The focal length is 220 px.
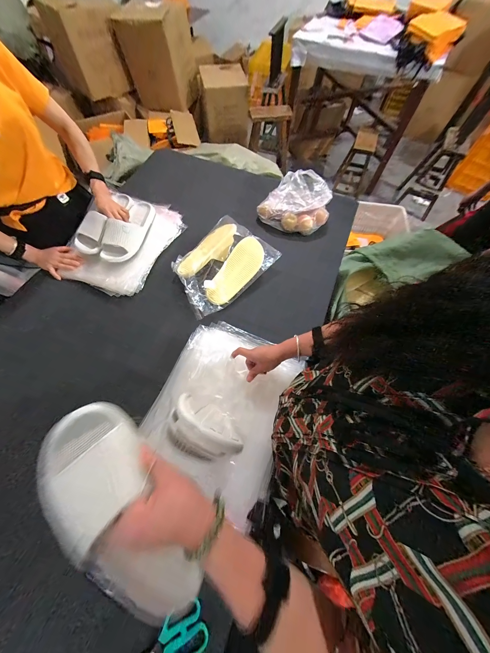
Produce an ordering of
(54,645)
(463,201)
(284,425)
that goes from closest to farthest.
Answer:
(284,425) → (54,645) → (463,201)

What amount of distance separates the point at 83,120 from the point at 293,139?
176.9 cm

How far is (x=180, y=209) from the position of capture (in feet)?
4.460

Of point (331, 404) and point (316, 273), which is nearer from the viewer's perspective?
point (331, 404)

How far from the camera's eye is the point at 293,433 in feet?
1.143

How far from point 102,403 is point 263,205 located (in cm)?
82.3

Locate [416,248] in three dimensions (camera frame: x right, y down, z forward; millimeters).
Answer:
(830, -378, 1055)

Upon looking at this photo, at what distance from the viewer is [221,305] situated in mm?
704

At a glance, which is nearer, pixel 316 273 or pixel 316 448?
pixel 316 448

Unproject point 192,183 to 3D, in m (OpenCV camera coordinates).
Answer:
(-0.295, -0.797, 1.212)

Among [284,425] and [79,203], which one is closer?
[284,425]

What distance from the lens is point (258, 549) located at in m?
0.270

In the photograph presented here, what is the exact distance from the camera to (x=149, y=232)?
82.0cm

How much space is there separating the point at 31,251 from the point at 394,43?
2496mm

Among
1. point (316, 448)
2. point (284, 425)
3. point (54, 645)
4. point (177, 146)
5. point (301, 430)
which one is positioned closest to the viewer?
point (316, 448)

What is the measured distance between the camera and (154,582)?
0.878 feet

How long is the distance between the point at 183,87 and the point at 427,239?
2360 mm

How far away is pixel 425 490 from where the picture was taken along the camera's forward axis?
0.163m

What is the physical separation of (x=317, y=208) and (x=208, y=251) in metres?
0.435

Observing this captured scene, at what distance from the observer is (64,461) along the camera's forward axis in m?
0.270

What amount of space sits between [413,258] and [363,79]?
73.92 inches

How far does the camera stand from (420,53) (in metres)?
1.478

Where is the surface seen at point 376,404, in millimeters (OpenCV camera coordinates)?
(132, 79, 219)
